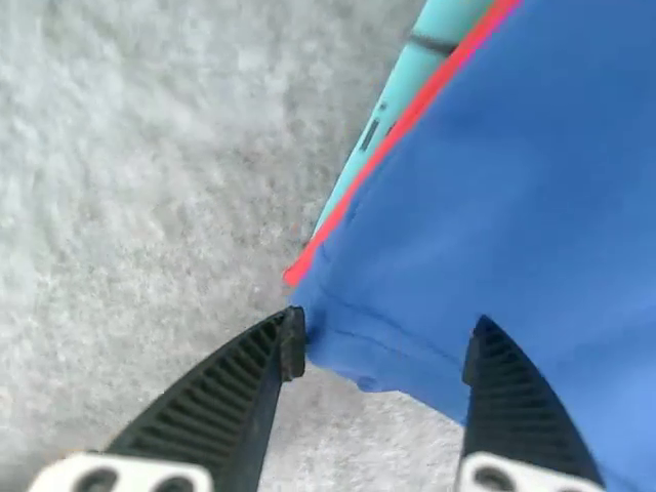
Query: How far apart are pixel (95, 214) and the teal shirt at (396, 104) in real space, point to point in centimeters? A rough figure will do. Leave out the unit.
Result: 13
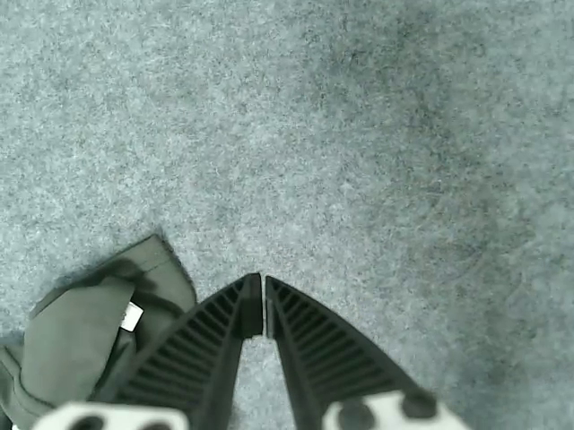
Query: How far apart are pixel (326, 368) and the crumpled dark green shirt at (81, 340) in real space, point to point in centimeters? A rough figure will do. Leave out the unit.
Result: 19
